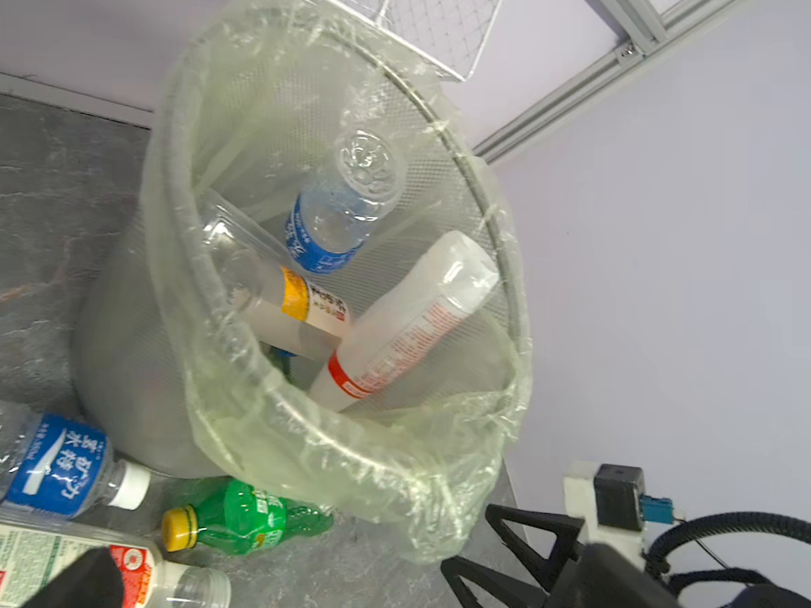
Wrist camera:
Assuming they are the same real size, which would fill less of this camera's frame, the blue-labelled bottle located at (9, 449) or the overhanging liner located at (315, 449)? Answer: the blue-labelled bottle
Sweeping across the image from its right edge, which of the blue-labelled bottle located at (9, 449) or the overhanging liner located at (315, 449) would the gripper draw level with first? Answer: the overhanging liner
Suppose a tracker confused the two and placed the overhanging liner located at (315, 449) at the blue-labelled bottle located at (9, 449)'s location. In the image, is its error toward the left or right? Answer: left
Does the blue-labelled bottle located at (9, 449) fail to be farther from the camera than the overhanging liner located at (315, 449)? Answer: no
